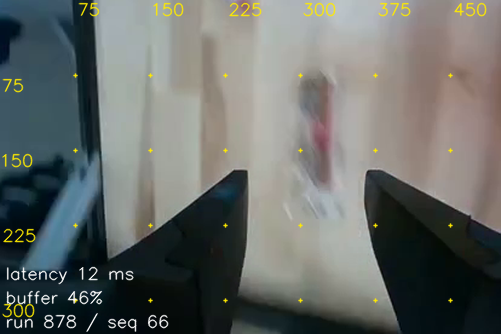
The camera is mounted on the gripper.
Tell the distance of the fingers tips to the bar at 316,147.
193 millimetres
